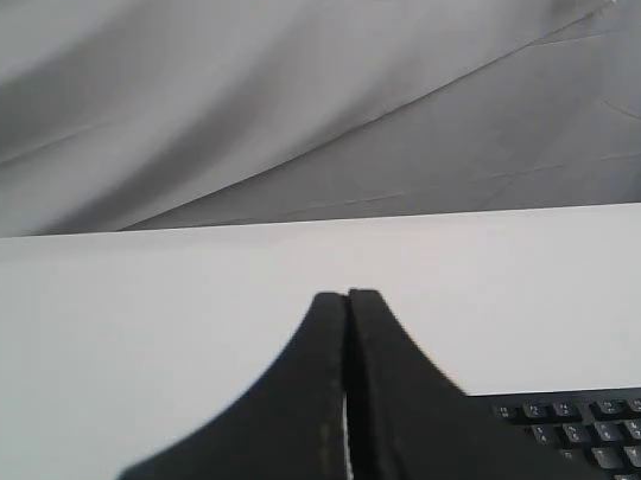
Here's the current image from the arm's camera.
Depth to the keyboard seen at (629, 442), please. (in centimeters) The camera is 22.9 cm from the keyboard seen at (629, 442).
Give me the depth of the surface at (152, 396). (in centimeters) The camera is 33.4 cm from the surface at (152, 396).
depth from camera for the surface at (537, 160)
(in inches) Estimated at 28.3 in.
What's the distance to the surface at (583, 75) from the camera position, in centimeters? Approximately 66.4 cm.
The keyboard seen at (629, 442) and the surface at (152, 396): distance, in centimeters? Roughly 23.6 cm in a straight line.
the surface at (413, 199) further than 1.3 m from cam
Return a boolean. false
